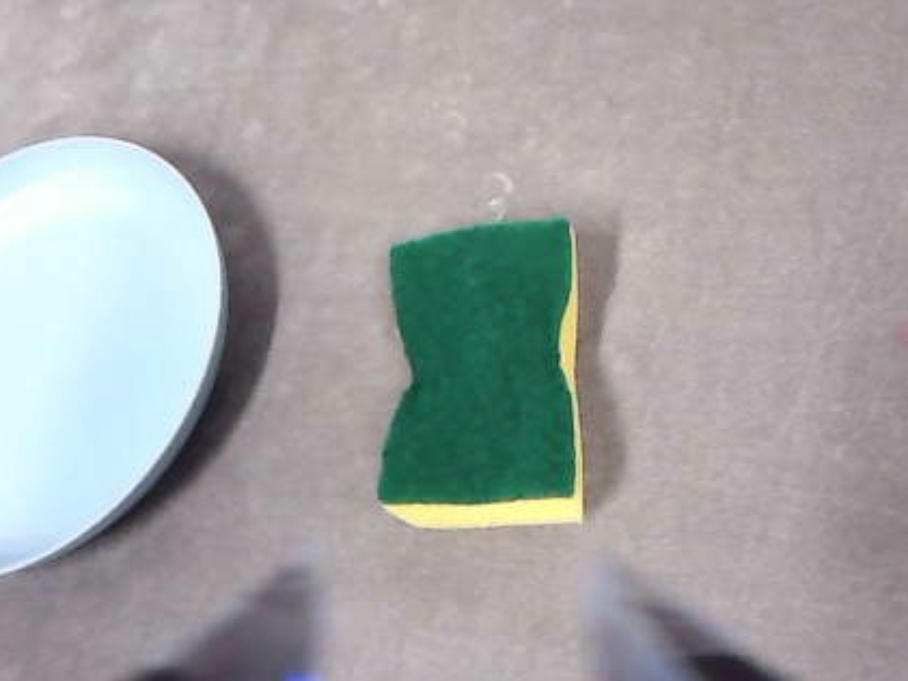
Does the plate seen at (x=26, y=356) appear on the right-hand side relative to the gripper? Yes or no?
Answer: no
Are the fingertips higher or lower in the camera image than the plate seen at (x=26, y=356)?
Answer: The fingertips are lower in the camera image.
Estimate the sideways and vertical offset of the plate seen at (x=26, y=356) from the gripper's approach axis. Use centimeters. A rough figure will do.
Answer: Go 19 cm left and 7 cm down.
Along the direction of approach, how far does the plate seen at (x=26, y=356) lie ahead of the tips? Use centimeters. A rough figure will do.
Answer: Estimated 29 cm.
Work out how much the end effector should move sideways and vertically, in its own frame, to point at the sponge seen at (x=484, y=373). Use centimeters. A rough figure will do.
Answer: Go 1 cm right and 4 cm down.
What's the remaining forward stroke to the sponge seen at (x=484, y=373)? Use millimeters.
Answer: Looks like 186 mm.
